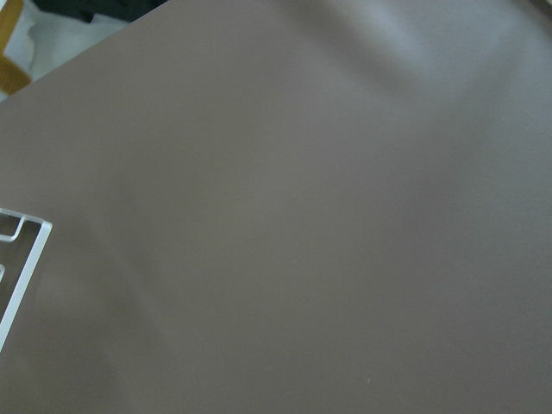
Out of the spot at (x=298, y=300) and the spot at (x=202, y=55), which is closer in? Answer in a sentence.
Comparing the spot at (x=298, y=300) and the spot at (x=202, y=55), the smaller distance from the camera belongs to the spot at (x=298, y=300).
Can you tell how far the spot at (x=247, y=113) is from the camera? Measure in centimeters. Answer in a sentence.
The depth of the spot at (x=247, y=113) is 44.2 centimeters.
Can you tell how far the spot at (x=522, y=155) is from the camera? Measure in centimeters. Answer in a sentence.
The range from the camera to the spot at (x=522, y=155) is 39.7 centimeters.
Are the camera and the spot at (x=239, y=92) more than 110 centimeters apart? Yes or no?
No
Can you tell how far the spot at (x=166, y=75) is from the camera? Measure in centimeters. Answer in a sentence.
The photo places the spot at (x=166, y=75) at a depth of 46.6 centimeters.
